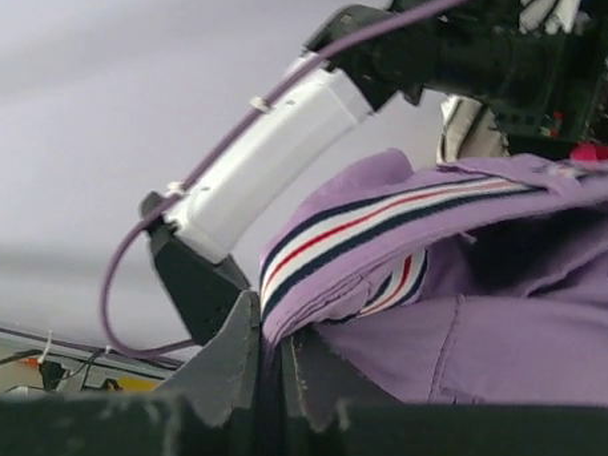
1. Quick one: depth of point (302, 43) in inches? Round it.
26 in
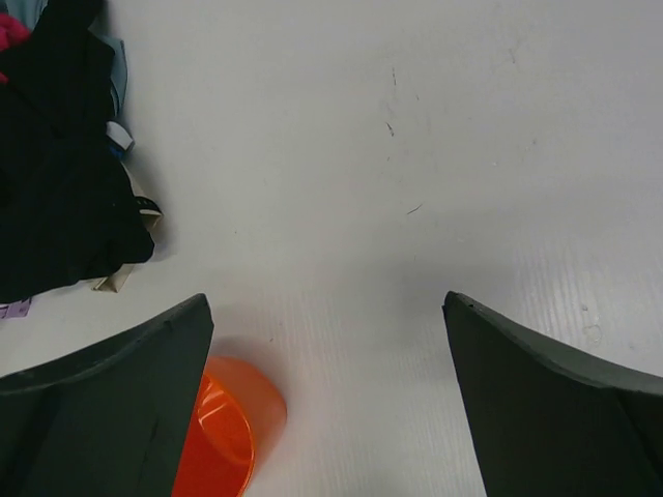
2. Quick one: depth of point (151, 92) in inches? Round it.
16 in
